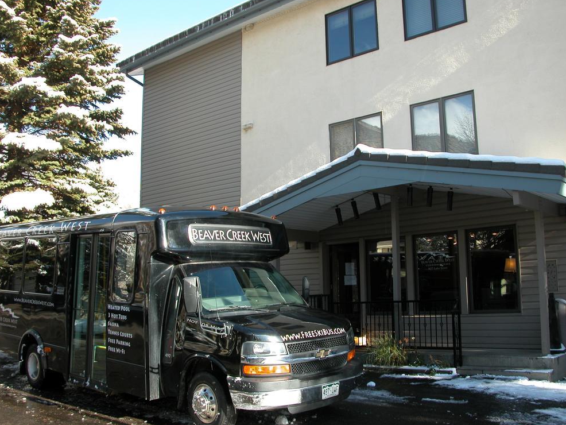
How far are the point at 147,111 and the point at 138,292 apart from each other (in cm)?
1229

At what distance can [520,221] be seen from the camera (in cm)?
1021

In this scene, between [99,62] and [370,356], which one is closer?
[370,356]

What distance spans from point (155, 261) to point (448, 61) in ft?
26.2

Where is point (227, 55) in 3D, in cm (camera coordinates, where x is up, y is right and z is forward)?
(470, -166, 1554)

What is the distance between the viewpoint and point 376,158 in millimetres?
8752

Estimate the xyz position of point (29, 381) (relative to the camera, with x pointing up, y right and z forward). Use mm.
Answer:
(-2687, -4029, 8234)

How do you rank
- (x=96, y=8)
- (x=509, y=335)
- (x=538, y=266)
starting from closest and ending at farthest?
(x=538, y=266) < (x=509, y=335) < (x=96, y=8)

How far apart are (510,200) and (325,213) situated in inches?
148

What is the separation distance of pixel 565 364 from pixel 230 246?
604 cm

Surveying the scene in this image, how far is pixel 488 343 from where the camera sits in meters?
10.2

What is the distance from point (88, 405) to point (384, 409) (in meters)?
4.01

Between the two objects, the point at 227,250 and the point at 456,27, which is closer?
the point at 227,250

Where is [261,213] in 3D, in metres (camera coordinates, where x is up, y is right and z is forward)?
(-0.03, -0.42, 10.18)

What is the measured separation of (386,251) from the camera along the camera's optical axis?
12346 millimetres

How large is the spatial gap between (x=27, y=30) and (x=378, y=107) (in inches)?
420

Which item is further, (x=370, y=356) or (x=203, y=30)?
(x=203, y=30)

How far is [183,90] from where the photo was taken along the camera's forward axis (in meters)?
16.4

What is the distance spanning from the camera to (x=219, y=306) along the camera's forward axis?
19.8 ft

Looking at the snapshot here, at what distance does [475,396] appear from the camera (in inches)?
281

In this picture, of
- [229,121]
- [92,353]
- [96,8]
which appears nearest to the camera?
[92,353]

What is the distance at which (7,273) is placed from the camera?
30.2ft

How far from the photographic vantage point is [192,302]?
5.63 m
